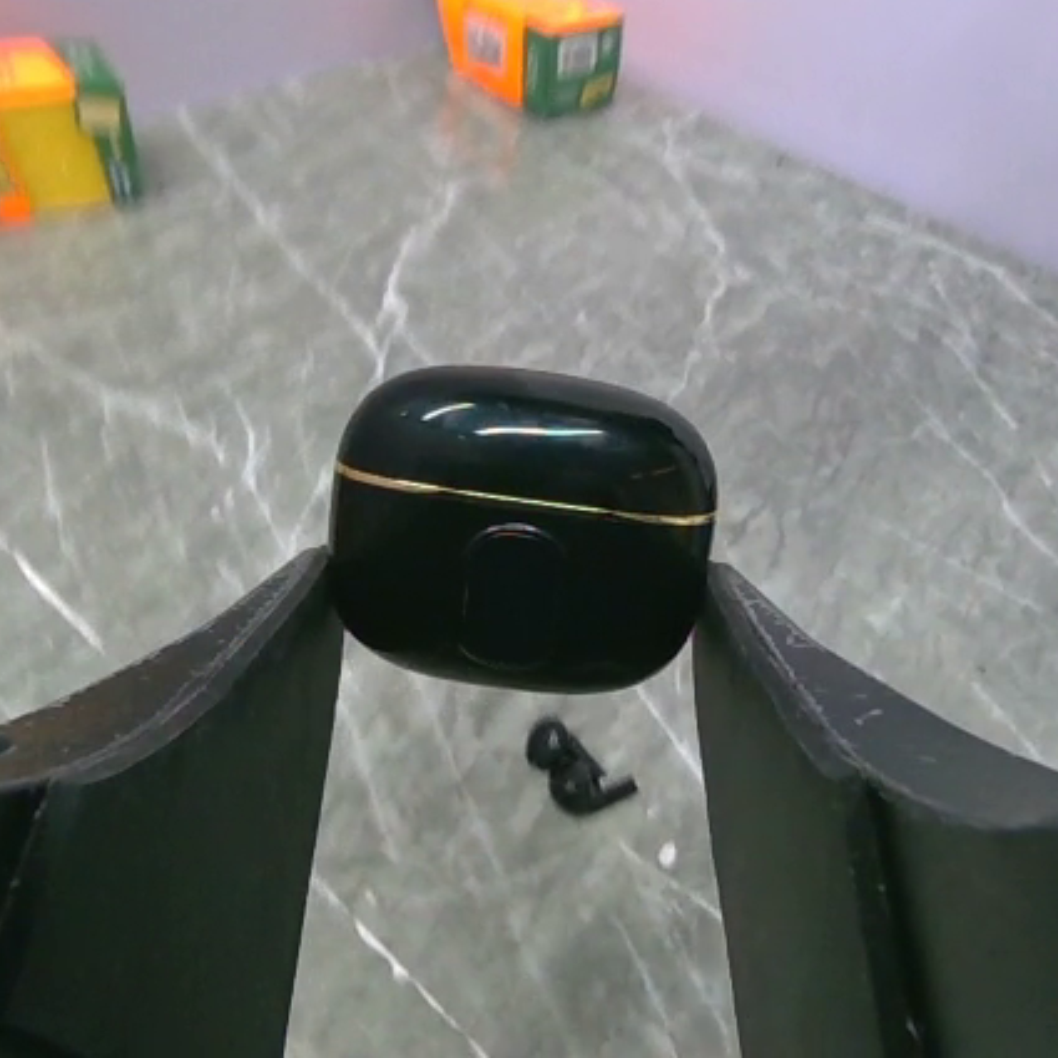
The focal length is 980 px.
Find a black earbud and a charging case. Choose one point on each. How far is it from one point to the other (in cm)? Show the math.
Black earbud: pixel (581, 790), depth: about 32.8 cm
Charging case: pixel (521, 516), depth: about 12.5 cm
Offset across the image: about 10.3 cm
Depth offset = 32.8 - 12.5 = 20.3 cm
Straight-line distance = sqrt(offset across the image^2 + depth offset^2) = sqrt(10.3^2 + 20.3^2) = 22.8 cm
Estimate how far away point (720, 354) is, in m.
0.54
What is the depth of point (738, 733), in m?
0.11
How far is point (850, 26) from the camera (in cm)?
71.1
